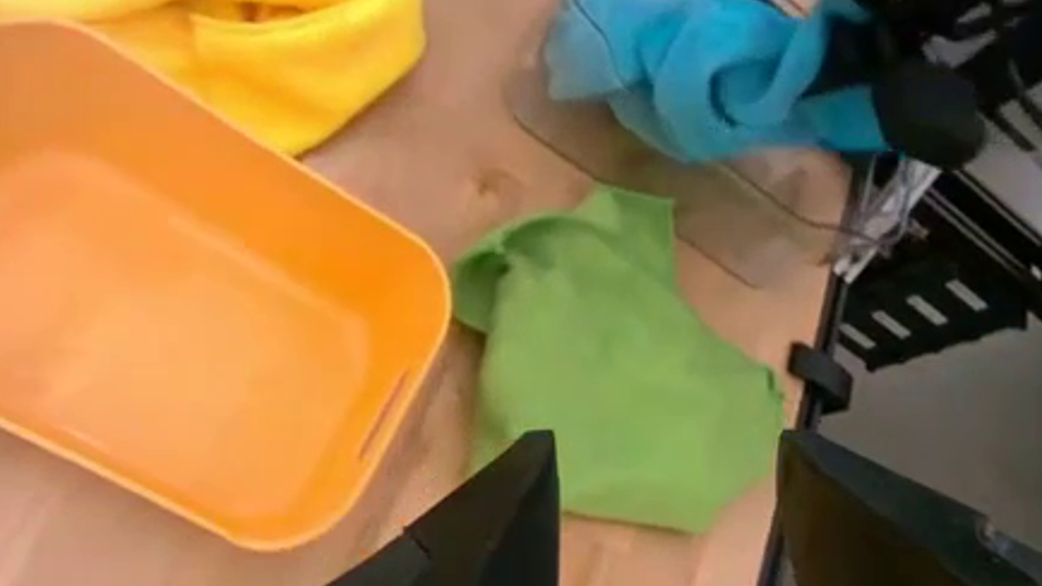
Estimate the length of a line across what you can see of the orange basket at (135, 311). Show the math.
Physical span ≈ 15.4 cm
Edge pixels: (36, 443), (199, 103)
Apparent span = √((199 - 36)² + (443 - 103)²) = 377 px
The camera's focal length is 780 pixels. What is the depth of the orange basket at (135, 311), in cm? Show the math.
Depth = focal length × physical span / apparent span = 780 × 15.4 / 377 = 31.9 cm
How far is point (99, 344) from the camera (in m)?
0.34
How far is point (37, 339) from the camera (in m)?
0.33
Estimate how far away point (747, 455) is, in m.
0.48
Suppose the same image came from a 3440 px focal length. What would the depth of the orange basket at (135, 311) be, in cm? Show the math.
Depth = focal length × physical span / apparent span = 3440 × 15.4 / 377 = 140.5 cm
